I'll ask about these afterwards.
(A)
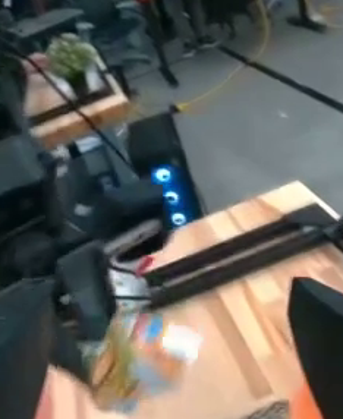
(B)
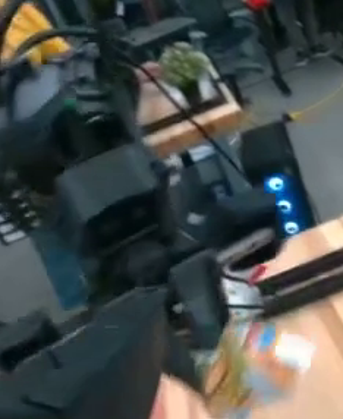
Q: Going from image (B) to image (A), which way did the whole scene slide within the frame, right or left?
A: left
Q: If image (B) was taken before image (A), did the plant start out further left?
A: no
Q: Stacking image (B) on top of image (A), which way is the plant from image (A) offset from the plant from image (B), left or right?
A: left
